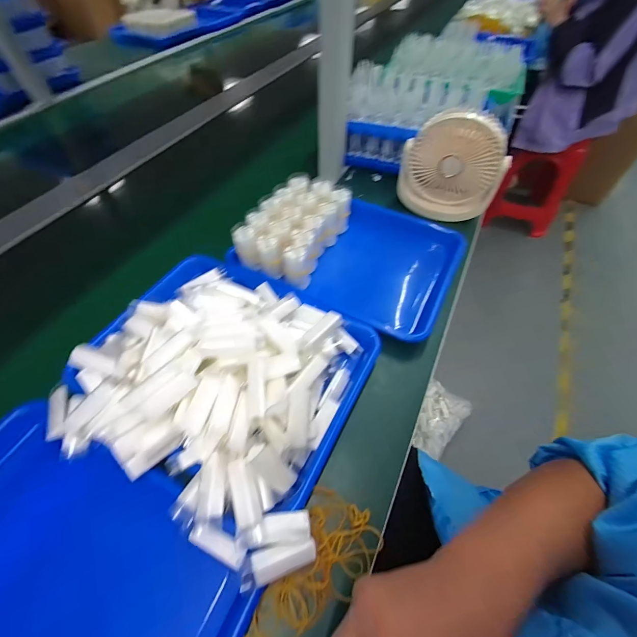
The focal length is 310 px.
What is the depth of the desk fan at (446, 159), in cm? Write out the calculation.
Edges: (399, 165), (510, 164)
Actual span ~ 19.0 cm
Span in the image = sqrt((510 - 399)**2 + (165 - 164)**2) = 111 px
Depth = focal length * actual span / span in the image = 310 * 19.0 / 111 = 53.1 cm
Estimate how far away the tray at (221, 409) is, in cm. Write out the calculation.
Edges: (67, 361), (315, 552)
Actual span ~ 35.7 cm
Span in the image = sqrt((315 - 67)**2 + (552 - 361)**2) = 313 px
Depth = focal length * actual span / span in the image = 310 * 35.7 / 313 = 35.4 cm
